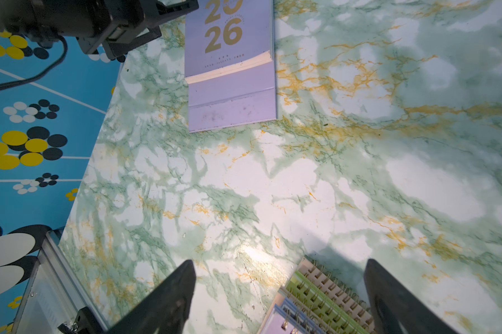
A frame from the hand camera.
In which direction and by how much should the end effector translate sideways to align with the single lilac calendar at column 231, row 72? Report lengths in centimeters. Leave out the unit. Use signs: + is right.
-6.7
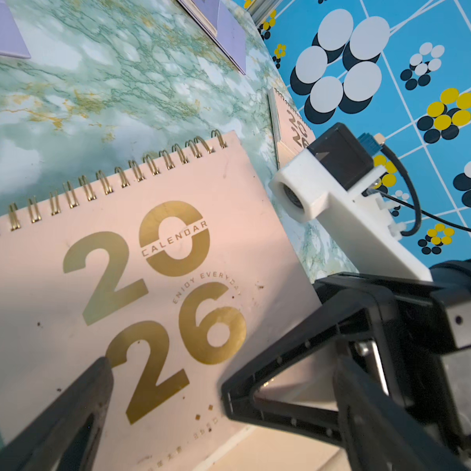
In which direction and by how much should the end effector translate sideways to align with the central peach-beige spiral-bound calendar at column 25, row 310? Report lengths in centimeters. Leave out the unit. Positive means right.
-8.5
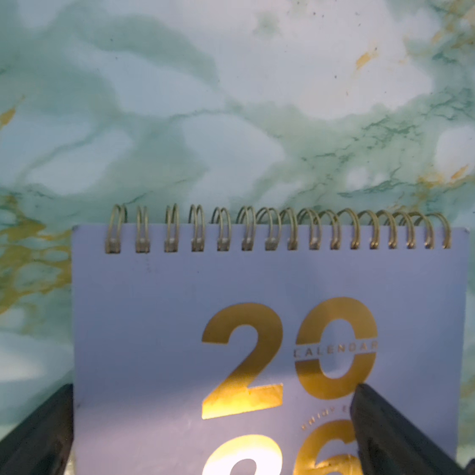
In which direction and by how much should the end effector translate sideways to align with the lilac calendar at column 269, row 281? Report lengths in centimeters. Leave out the unit. Positive means right.
+2.1
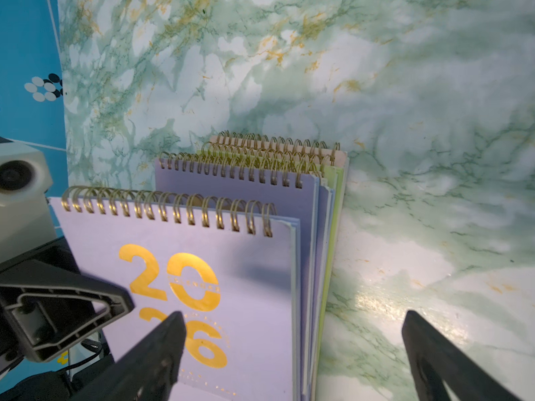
In which direction and by how much should the end effector translate sideways to align with the peach calendar at column 342, row 156? Report lengths in centimeters. Leave out the unit. Count right as positive.
+4.0
